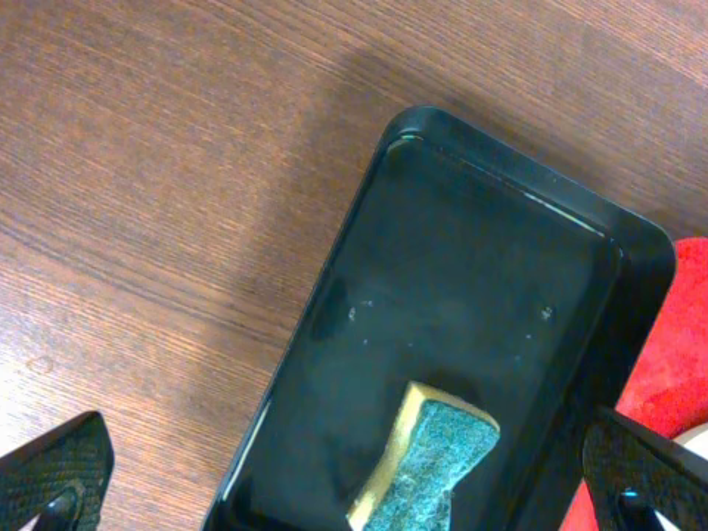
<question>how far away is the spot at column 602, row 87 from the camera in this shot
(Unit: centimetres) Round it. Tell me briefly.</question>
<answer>31 cm or so.</answer>
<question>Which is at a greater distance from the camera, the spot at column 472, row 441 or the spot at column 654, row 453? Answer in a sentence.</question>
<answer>The spot at column 472, row 441 is the farther one.</answer>
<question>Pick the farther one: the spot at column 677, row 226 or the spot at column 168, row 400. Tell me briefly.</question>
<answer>Looks like the spot at column 677, row 226.</answer>
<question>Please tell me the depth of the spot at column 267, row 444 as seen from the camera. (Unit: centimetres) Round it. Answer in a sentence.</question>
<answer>It's 28 cm away.</answer>
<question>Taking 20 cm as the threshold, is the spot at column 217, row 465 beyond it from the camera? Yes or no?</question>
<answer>Yes</answer>
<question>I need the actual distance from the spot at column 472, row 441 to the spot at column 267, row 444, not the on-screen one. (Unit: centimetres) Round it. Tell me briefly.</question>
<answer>Roughly 12 cm.</answer>
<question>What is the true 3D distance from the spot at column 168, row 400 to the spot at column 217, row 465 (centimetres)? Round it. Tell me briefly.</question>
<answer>About 5 cm, straight-line.</answer>
